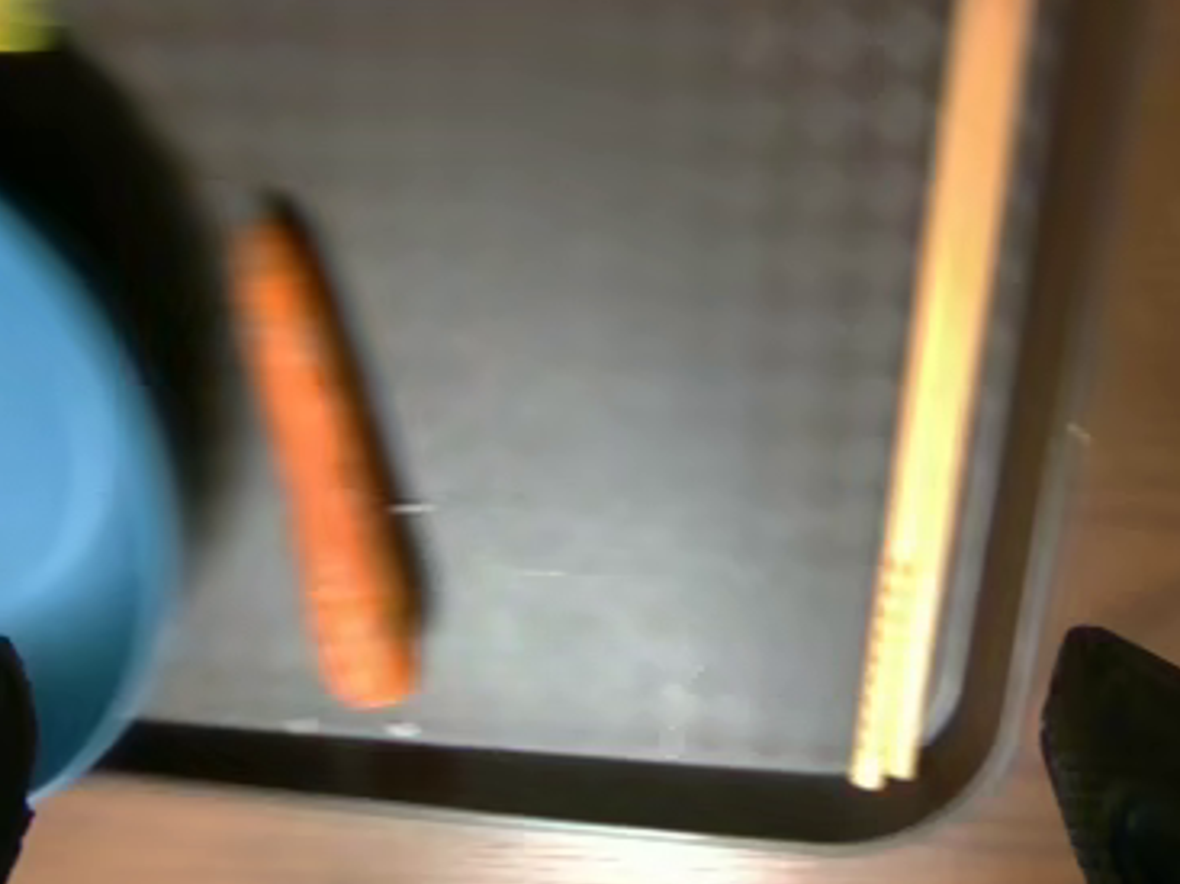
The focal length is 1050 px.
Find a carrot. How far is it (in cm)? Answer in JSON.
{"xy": [348, 544], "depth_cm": 27.2}
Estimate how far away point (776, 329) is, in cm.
26.6
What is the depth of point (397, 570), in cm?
28.3
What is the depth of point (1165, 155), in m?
0.245
